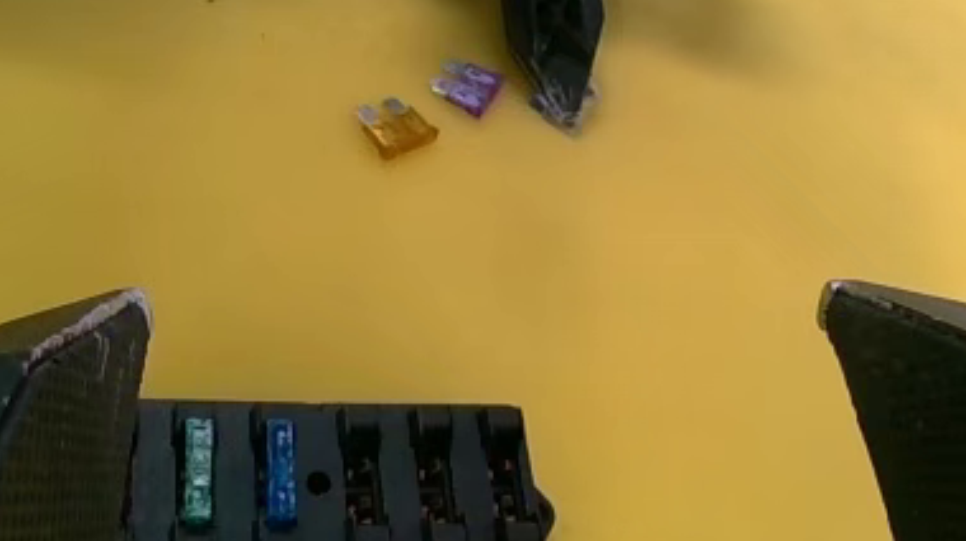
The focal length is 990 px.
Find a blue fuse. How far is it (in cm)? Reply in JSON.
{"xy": [278, 433], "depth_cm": 18.4}
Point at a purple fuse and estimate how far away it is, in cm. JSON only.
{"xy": [469, 85], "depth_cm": 28.8}
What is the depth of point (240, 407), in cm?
19.0
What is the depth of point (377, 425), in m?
0.191
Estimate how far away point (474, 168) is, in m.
0.275
